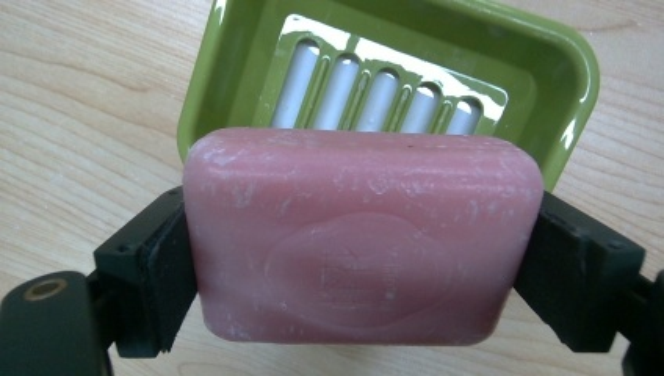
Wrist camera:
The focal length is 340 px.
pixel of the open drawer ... not in view
distance camera to the green soap dish seen at (564, 86) ... 11 centimeters
pixel (146, 71)–pixel (525, 289) distance ... 17 centimeters
